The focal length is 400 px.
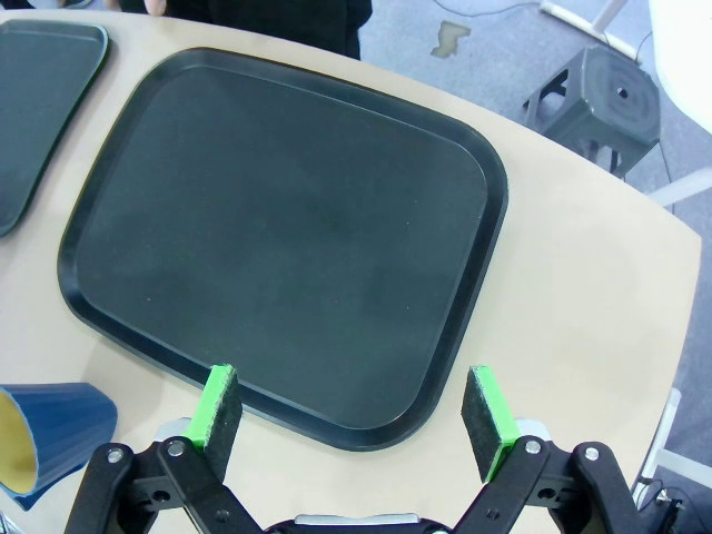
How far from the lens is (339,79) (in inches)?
12.12

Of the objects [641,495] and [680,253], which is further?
[641,495]

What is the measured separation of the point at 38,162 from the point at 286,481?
39.7 centimetres

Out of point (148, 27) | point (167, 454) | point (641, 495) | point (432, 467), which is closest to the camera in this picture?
point (167, 454)

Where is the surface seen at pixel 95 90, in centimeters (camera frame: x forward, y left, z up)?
(32.6, 27.3, 19.5)

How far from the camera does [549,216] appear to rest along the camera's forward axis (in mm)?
310

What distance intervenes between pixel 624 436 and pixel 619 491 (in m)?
0.295

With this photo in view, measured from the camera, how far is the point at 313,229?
305 millimetres

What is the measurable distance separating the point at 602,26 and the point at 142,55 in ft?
5.605

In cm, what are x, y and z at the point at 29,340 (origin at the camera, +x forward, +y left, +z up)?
(30.0, 32.3, -6.3)

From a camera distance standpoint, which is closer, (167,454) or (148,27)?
(167,454)

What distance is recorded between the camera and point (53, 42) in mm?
330

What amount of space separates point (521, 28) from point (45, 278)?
5.508ft

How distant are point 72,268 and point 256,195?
0.609 feet

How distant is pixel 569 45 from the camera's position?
1.277 meters

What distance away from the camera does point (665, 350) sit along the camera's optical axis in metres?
0.297

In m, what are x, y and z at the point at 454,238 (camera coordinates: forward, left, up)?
(0.304, -0.075, 0.030)

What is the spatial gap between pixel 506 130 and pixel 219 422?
1.049 ft

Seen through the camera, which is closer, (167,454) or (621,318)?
(167,454)

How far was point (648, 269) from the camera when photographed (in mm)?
305

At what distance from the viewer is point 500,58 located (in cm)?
126.5

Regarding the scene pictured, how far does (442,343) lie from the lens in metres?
0.294

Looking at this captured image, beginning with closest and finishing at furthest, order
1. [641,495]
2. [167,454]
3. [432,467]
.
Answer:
[167,454]
[432,467]
[641,495]
